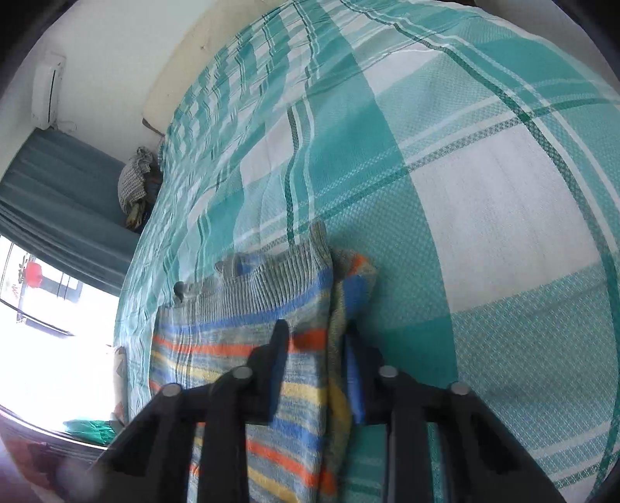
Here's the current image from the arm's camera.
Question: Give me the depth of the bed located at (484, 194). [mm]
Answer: 81 millimeters

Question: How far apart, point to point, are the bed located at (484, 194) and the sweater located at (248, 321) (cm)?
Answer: 16.9 centimeters

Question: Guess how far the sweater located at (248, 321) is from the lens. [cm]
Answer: 17.0 centimeters

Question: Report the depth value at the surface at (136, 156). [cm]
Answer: 161.1 centimeters

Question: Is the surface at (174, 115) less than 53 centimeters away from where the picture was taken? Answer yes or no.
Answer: No

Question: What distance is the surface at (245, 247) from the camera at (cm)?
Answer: 20.6 centimeters

